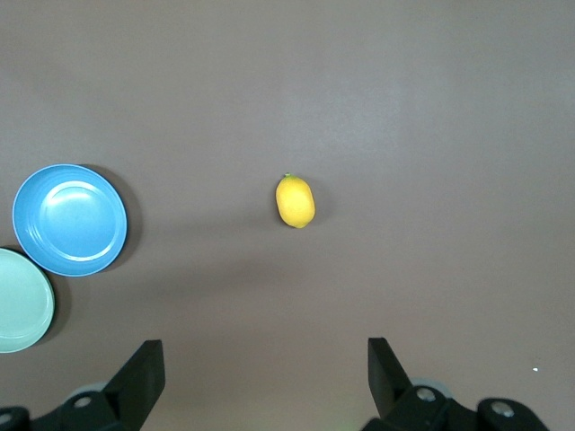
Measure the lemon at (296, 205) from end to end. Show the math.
Actual span ≈ 9.1 cm
Opposite edges: (289, 174), (301, 227)
Span in pixels = √((301 − 289)² + (227 − 174)²) = 54 px
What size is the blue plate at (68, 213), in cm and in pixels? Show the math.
Actual span ≈ 19.9 cm
Opposite edges: (13, 220), (126, 220)
Span in pixels = 126 − 13 = 113 px
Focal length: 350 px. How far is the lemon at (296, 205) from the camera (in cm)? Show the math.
Distance from the camera = focal length × actual span / span in pixels = 350 × 9.1 / 54 = 59.0 cm
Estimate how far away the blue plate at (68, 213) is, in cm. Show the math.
Distance from the camera = focal length × actual span / span in pixels = 350 × 19.9 / 113 = 61.6 cm
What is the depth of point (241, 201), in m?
0.614
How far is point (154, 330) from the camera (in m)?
0.653
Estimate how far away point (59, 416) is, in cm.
9.8
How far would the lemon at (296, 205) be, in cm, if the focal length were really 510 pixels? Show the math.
Distance from the camera = focal length × actual span / span in pixels = 510 × 9.1 / 54 = 85.9 cm
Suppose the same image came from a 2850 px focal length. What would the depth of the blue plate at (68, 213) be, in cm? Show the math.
Distance from the camera = focal length × actual span / span in pixels = 2850 × 19.9 / 113 = 501.9 cm
